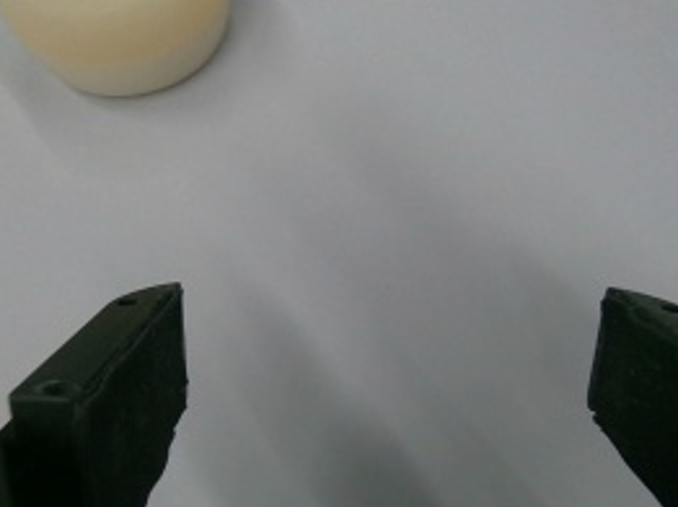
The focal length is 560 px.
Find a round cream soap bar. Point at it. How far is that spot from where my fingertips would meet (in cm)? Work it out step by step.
Where the fingertips would meet: pixel (377, 306), depth ≈ 11.2 cm
Round cream soap bar: pixel (122, 21), depth ≈ 14.7 cm
Forward = object depth − fingertip depth = 14.7 − 11.2 = 3.5 cm
Right of the fingertips ≈ -6.4 cm
Down from the fingertips ≈ -7.3 cm
Total distance = √(forward² + right² + down²) = √(3.5² + (-6.4)² + (-7.3)²) = 10.3 cm
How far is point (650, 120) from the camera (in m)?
0.164
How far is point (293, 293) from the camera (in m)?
0.151
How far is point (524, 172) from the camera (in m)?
0.160
